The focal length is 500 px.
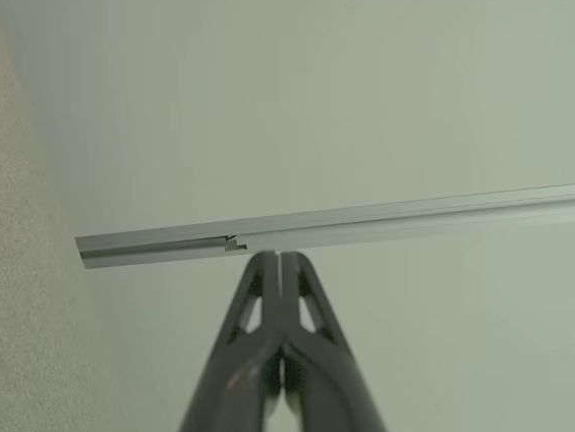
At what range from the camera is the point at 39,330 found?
0.338 metres

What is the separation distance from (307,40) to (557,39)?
0.271 m

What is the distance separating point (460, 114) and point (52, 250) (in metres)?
0.455

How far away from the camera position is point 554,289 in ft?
2.355

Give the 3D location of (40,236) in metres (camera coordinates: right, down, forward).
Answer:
(-0.177, 0.015, 0.357)

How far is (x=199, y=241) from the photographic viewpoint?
0.666m

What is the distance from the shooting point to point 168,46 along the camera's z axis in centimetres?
53.7

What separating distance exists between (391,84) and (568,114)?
212 millimetres

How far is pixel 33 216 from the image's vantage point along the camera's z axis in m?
0.348

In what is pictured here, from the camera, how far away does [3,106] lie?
0.324 meters

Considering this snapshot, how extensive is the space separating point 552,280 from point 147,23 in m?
0.627

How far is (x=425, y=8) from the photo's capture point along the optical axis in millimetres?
526

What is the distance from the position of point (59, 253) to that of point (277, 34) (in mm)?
315

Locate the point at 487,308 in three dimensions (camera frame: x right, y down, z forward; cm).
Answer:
(29.0, 13.5, 73.6)

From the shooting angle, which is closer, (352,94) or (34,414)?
(34,414)

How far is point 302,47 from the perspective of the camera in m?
0.542

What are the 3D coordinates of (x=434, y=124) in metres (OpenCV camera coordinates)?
(0.172, -0.107, 0.590)

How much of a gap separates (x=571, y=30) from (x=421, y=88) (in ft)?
0.545

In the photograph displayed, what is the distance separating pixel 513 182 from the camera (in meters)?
0.634
